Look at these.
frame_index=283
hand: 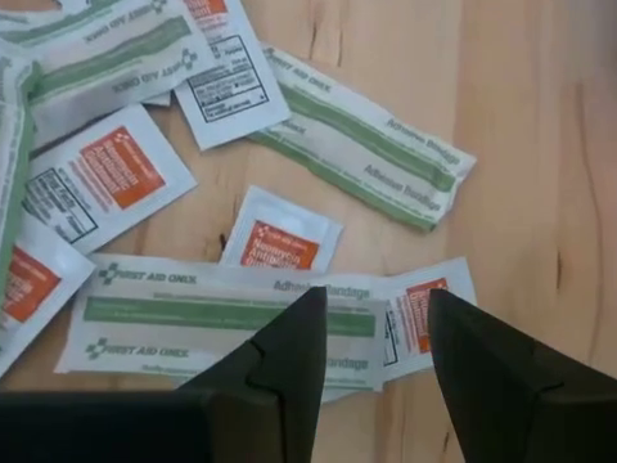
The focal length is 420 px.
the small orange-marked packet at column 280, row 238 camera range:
13.4 centimeters
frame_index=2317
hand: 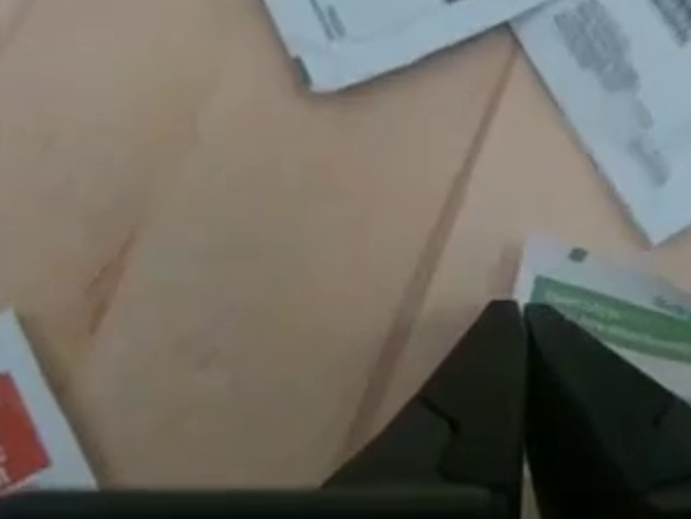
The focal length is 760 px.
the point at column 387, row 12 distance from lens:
12.1 centimeters
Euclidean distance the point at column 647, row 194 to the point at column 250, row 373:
6.8 centimeters
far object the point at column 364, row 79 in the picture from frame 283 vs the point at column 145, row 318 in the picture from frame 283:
The point at column 364, row 79 in the picture from frame 283
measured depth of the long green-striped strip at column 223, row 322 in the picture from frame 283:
12.8 centimeters
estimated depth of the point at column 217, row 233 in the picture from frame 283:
13.2 centimeters
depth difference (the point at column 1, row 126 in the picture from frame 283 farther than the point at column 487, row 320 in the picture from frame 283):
4.2 centimeters
